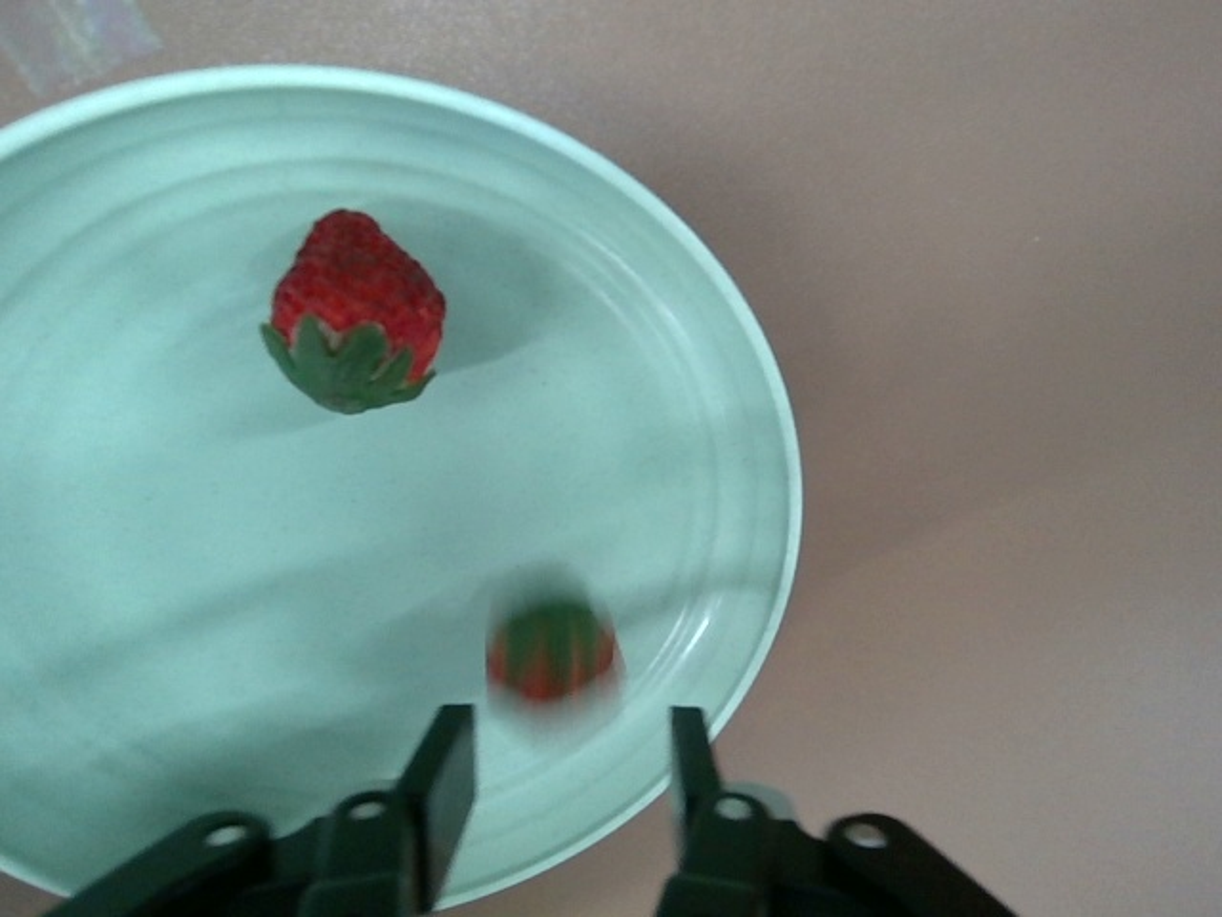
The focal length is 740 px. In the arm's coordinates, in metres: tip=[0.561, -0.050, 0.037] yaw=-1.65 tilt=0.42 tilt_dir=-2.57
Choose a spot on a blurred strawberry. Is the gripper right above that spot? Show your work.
Blurred strawberry: pixel (552, 652)
Going straight down, the gripper lands at: (554, 692)
Offset right in the image ≈ 0.000 m
Offset up in the image ≈ 0.008 m
Image right, in the arm's axes = (cos(yaw), sin(yaw)) = (cos(-1.65), sin(-1.65)) = (-0.079, -0.997)
Image up, in the arm's axes = (-sin(yaw), cos(yaw)) = (0.997, -0.079)
Move = offset right * image right + offset up * image up = 0.000 * (-0.079, -0.997) + 0.008 * (0.997, -0.079) = (0.008, -0.001) m
Target = tip + move = (0.561, -0.050) + (0.008, -0.001) = (0.569, -0.051) m
Distance to move = sqrt(0.008^2 + (-0.001)^2) = 0.008 m
Lined up (within 0.02 m)? 0.008 < 0.02, so yes
